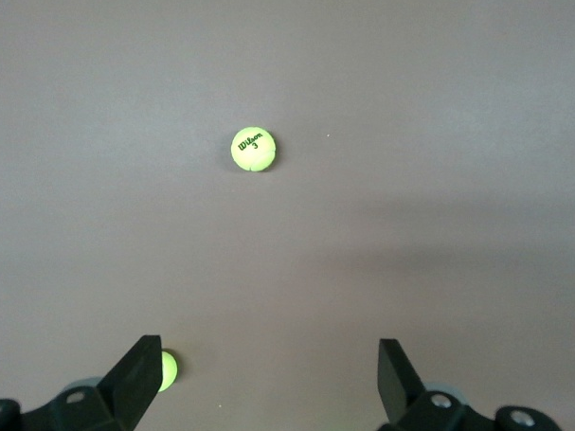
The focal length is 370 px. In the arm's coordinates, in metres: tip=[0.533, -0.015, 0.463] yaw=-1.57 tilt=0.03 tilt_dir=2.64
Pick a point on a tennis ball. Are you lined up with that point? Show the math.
Tennis ball: pixel (254, 147)
Going straight down, the gripper lands at: (292, 225)
Gap right in the picture ≈ -0.052 m
Gap up in the picture ≈ 0.126 m
Picture right, in the arm's axes = (cos(yaw), sin(yaw)) = (cos(-1.57), sin(-1.57)) = (0.001, -1.000)
Picture up, in the arm's axes = (-sin(yaw), cos(yaw)) = (1.000, 0.001)
Move = gap right · picture right + gap up · picture up = -0.052 · (0.001, -1.000) + 0.126 · (1.000, 0.001) = (0.126, 0.052) m
New position = tip + move = (0.533, -0.015) + (0.126, 0.052) = (0.659, 0.037) m
Distance to move = √(0.126² + 0.052²) = 0.136 m
Lined up (within 0.02 m)? 0.136 ≥ 0.02, so no
